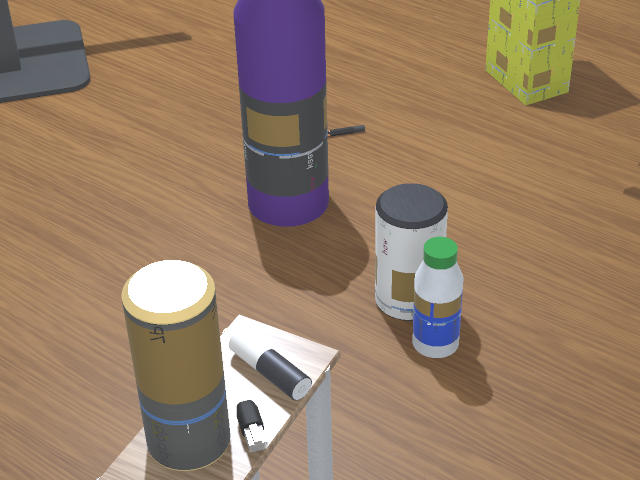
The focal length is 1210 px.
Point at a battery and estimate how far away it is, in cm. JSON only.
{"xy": [270, 364], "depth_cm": 80.2}
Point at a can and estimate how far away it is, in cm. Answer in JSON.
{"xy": [404, 243], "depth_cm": 110.2}
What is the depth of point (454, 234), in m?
1.267
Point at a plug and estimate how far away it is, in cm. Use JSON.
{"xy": [251, 425], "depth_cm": 76.7}
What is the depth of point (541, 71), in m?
1.428
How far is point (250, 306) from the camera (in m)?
1.189
